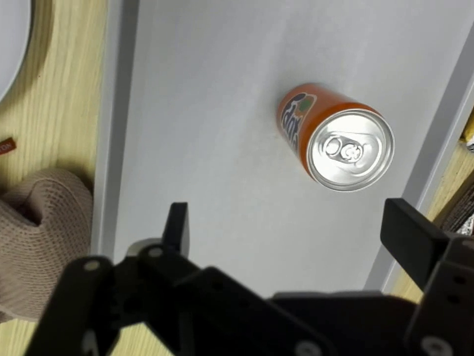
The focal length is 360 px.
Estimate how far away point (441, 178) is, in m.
0.33
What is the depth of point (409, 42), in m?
0.30
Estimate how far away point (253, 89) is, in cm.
30.9
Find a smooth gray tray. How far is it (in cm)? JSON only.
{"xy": [215, 123], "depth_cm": 31.9}
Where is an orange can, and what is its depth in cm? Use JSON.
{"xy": [335, 137], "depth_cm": 22.0}
